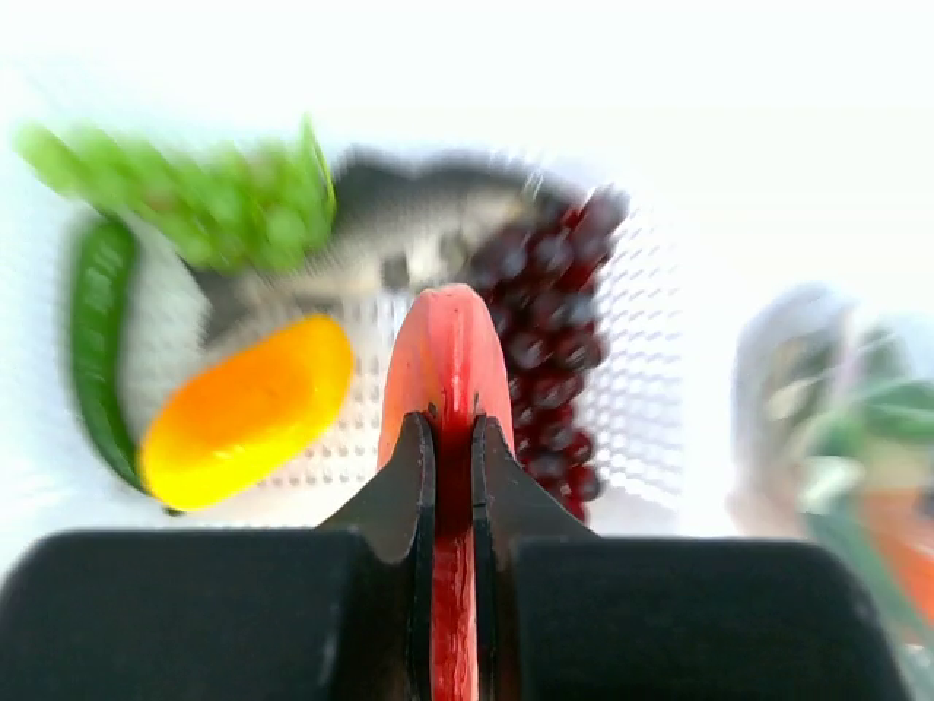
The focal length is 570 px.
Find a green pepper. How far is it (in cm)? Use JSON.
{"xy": [108, 244], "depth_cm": 28.7}
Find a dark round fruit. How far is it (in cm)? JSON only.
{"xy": [585, 485], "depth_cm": 30.6}
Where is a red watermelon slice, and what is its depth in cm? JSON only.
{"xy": [448, 365], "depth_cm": 12.6}
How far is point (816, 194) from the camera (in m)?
0.363
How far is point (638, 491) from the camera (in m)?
0.286
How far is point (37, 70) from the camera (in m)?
0.268
